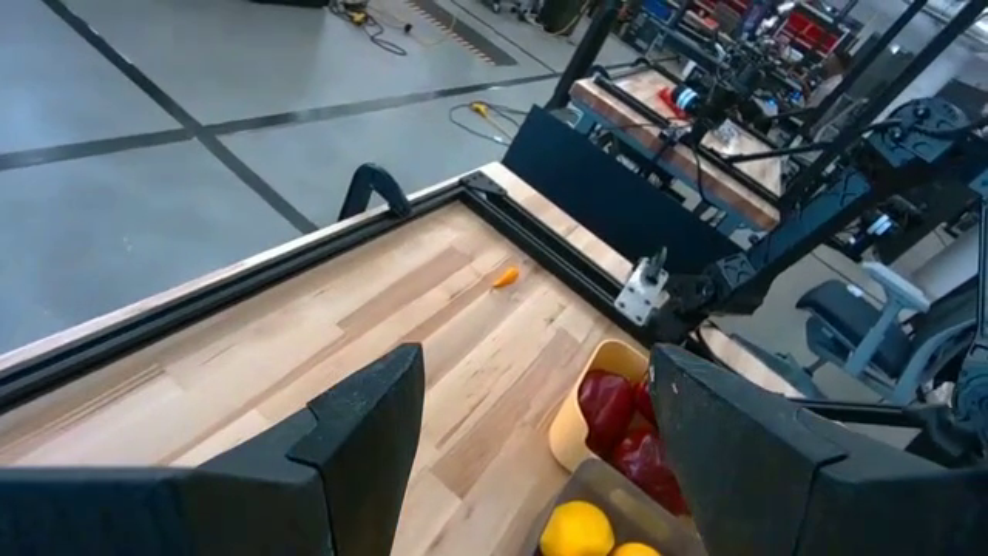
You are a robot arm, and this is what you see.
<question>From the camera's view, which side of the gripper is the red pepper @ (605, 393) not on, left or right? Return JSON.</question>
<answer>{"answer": "left"}</answer>
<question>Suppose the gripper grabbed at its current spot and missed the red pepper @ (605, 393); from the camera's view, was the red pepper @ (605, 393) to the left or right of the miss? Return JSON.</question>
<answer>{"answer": "right"}</answer>
